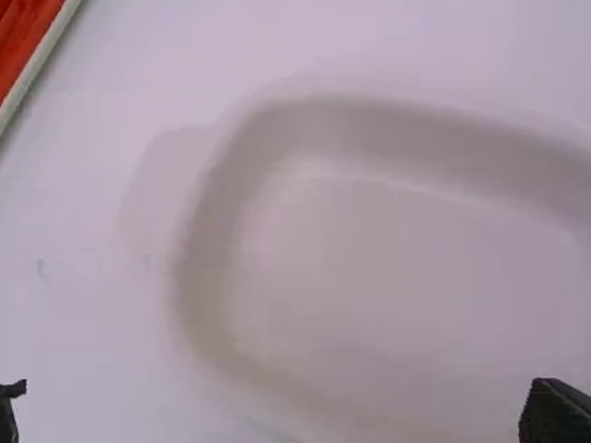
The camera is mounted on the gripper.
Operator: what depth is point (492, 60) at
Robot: 11.2 in
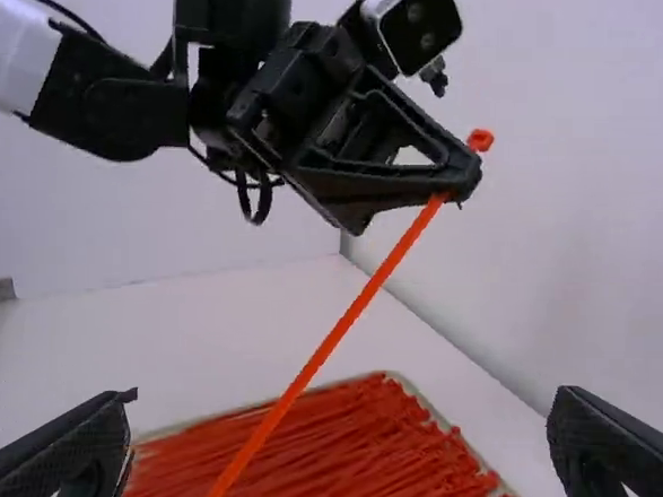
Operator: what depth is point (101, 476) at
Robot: 3.4 in
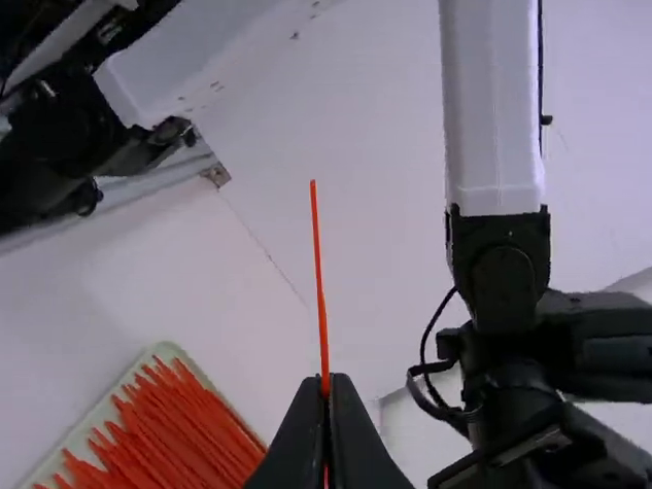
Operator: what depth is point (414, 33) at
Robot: 28.0 in
